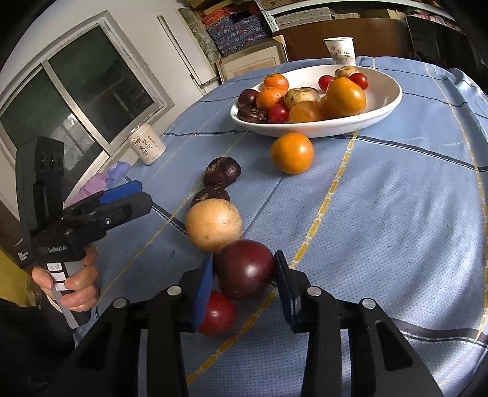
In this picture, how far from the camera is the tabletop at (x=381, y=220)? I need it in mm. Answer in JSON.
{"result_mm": 110}
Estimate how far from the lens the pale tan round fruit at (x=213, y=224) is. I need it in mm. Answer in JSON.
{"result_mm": 138}
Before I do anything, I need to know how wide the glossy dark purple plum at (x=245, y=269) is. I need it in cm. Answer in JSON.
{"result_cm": 3.6}
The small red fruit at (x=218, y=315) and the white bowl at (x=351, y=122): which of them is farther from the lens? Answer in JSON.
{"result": "white bowl"}
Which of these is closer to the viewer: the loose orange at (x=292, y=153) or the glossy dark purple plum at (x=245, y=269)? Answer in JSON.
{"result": "glossy dark purple plum"}
